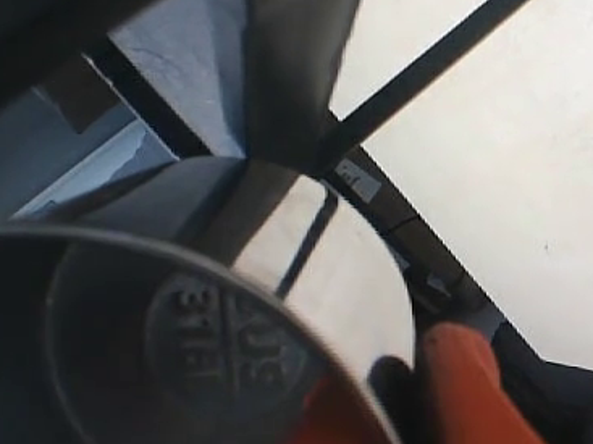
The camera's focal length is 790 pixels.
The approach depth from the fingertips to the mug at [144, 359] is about 15 millimeters.
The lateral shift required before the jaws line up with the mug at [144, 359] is 45 millimeters to the left.
